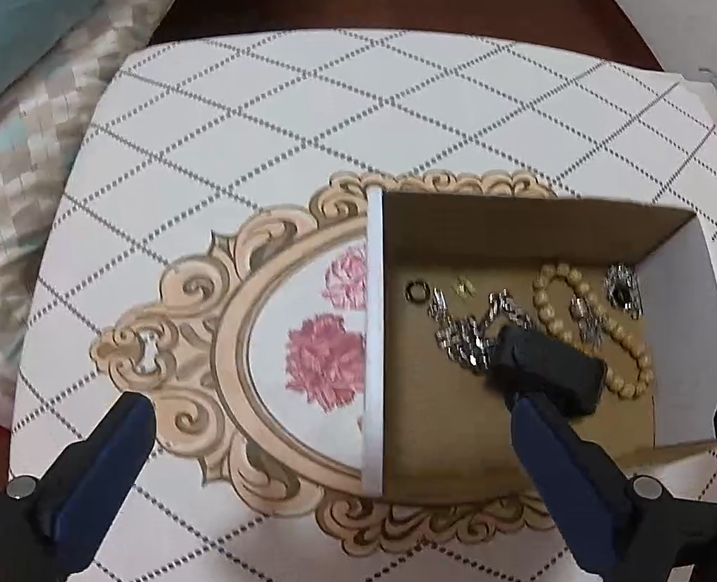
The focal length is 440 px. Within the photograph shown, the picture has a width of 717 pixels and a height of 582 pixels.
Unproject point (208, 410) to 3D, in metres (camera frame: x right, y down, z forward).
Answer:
(-0.075, 0.062, 0.206)

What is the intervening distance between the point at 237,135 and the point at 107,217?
0.101 metres

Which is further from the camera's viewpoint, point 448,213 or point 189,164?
point 189,164

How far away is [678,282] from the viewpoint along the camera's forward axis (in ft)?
0.626

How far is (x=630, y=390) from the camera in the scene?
20.3 cm

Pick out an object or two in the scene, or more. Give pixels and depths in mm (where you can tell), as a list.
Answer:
- white diamond-patterned table [257,99]: 275 mm
- cream bead bracelet [602,325]
- silver chain [469,332]
- open box [532,226]: 194 mm
- dark ring [417,291]

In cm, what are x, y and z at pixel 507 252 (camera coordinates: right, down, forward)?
(7.8, -1.9, 21.8)

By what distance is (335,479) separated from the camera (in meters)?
0.197

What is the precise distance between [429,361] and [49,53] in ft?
1.345

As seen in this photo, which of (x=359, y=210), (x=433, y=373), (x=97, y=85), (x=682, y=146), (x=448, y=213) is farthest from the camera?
(x=97, y=85)

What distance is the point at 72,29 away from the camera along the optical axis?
29.4cm

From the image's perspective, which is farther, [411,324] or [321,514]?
[411,324]

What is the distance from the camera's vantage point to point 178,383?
210mm

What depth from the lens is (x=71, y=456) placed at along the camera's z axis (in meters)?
0.073

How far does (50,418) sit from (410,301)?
0.713 ft

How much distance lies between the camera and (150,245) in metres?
0.236

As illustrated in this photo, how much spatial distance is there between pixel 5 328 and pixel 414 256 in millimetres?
279

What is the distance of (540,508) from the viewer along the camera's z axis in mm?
191
